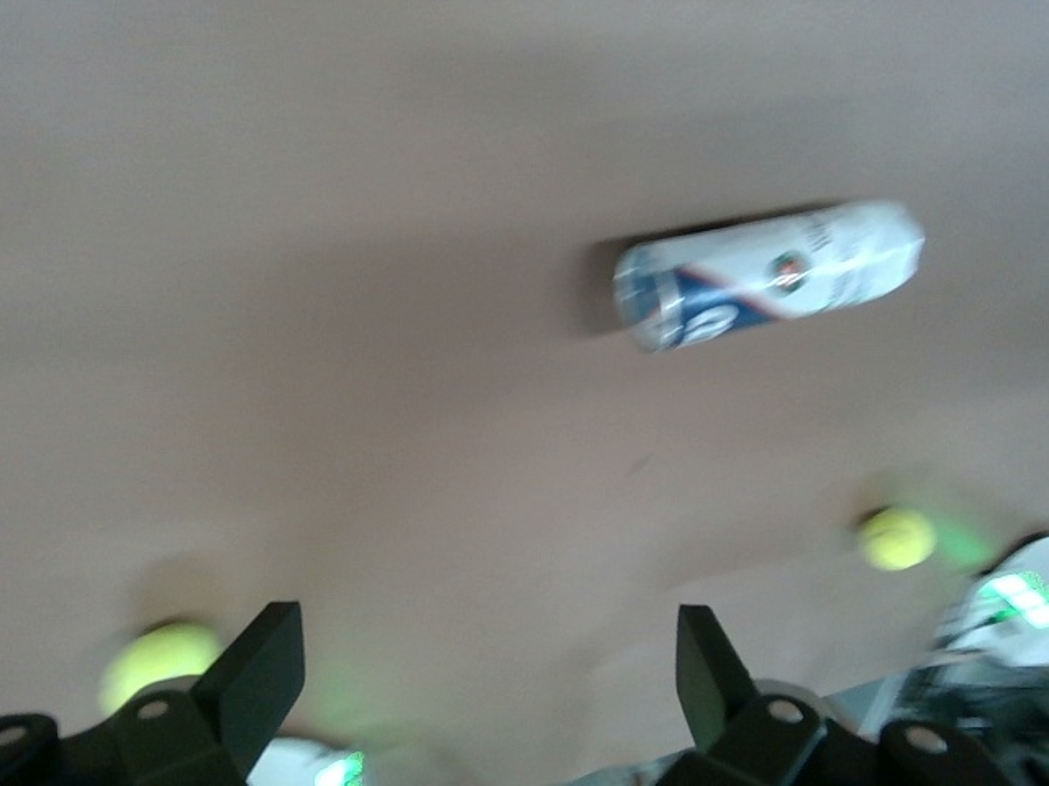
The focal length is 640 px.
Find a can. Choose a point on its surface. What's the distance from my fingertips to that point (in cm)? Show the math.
Where the fingertips would meet: at (489, 640), depth ≈ 16.4 cm
Can: at (767, 274), depth ≈ 43.1 cm
Forward = object depth - fingertip depth = 43.1 - 16.4 = 26.7 cm
Right of the fingertips ≈ 17.2 cm
Down from the fingertips ≈ -14.8 cm
Straight-line distance = sqrt(forward^2 + right^2 + down^2) = sqrt(26.7^2 + 17.2^2 + (-14.8)^2) = 35.0 cm
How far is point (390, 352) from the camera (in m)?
0.446
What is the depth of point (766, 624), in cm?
78.6
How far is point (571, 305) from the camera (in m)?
0.473
